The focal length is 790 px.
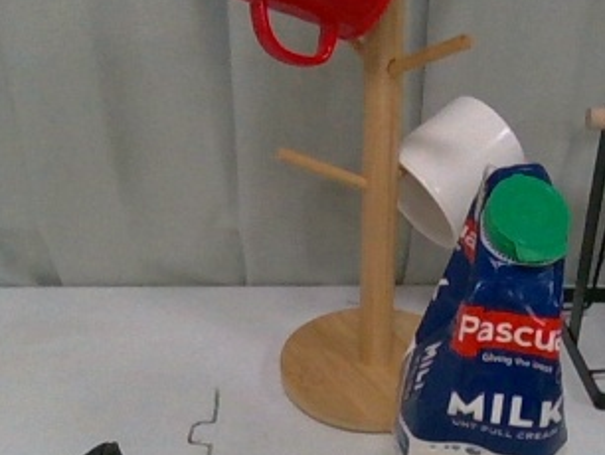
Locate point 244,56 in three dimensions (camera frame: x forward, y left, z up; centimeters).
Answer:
(50.9, 3.5, 10.7)

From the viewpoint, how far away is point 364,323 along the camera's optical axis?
50.3cm

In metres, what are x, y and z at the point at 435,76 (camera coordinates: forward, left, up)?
(0.517, -0.088, 0.098)

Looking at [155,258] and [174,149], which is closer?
[174,149]

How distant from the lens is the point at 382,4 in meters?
0.38

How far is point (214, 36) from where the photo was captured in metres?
0.52

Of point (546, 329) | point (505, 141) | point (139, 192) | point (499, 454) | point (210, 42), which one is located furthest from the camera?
point (139, 192)

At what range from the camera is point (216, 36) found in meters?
0.52

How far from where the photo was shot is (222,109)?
54.2 cm

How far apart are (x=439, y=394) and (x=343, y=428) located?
0.20 m

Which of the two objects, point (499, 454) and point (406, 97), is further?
point (406, 97)

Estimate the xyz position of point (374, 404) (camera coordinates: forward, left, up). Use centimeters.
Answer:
(48.1, -4.5, -11.0)

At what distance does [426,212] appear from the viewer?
0.49m

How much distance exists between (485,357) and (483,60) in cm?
28.0

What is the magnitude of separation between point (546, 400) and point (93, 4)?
0.36 m

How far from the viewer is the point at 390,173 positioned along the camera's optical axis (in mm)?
452

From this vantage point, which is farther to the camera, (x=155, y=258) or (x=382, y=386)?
(x=155, y=258)

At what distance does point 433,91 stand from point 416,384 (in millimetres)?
261

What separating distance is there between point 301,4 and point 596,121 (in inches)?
7.82

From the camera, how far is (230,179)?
0.57 metres

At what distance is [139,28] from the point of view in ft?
1.68

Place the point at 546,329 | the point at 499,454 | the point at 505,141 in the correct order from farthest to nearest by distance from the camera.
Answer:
the point at 505,141, the point at 499,454, the point at 546,329

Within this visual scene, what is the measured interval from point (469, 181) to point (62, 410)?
292mm
